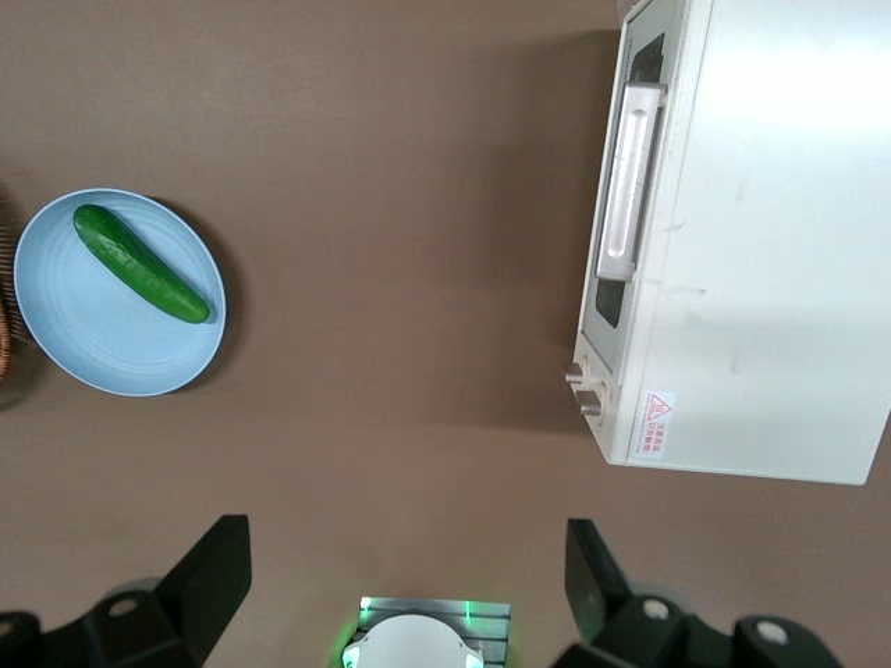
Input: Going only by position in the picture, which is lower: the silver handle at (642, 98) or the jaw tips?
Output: the jaw tips
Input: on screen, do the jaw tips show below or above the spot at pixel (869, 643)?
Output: above
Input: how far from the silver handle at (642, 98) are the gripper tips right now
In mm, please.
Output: 322
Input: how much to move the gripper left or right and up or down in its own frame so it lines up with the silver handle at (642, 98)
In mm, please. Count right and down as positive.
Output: [136, -184]
